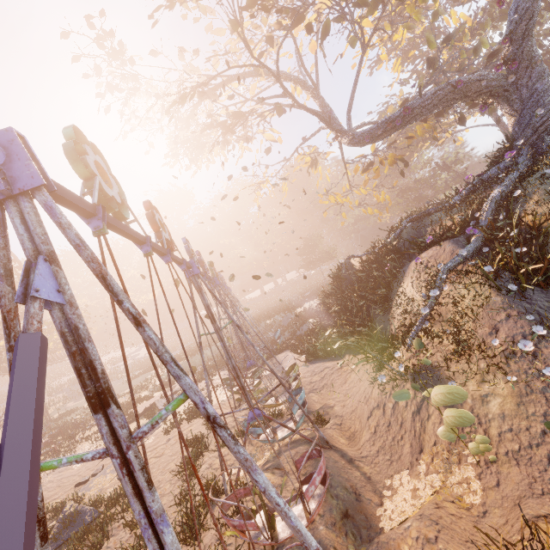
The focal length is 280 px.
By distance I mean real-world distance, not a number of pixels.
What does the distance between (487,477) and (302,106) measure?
698 inches

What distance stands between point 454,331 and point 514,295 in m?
1.78

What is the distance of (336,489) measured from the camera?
640cm

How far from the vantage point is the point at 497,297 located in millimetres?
7539

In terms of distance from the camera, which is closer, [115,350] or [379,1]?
[379,1]

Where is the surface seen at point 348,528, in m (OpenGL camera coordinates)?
(1.55, -5.35, -5.79)

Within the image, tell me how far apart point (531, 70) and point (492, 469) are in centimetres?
1521

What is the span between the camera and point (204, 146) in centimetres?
2517

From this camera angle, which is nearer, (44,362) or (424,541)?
(44,362)

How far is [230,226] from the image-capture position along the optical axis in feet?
262

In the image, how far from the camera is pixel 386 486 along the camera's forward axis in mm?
6594

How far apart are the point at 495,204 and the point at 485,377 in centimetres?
709

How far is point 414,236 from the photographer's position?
14.1 metres

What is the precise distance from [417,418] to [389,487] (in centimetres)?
175

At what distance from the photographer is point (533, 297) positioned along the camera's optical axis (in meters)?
7.11

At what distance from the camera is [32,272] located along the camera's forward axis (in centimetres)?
160

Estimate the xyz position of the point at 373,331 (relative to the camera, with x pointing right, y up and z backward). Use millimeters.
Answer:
(4470, -2557, -12492)

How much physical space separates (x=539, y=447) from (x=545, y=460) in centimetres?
22

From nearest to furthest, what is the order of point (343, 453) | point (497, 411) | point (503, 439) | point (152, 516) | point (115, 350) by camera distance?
point (152, 516) → point (503, 439) → point (497, 411) → point (343, 453) → point (115, 350)

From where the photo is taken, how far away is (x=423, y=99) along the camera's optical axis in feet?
45.0

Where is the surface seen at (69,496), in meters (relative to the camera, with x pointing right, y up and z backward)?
(-8.88, -9.55, -11.87)

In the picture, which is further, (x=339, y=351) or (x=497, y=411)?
(x=339, y=351)

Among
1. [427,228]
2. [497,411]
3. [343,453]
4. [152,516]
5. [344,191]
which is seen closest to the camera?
[152,516]
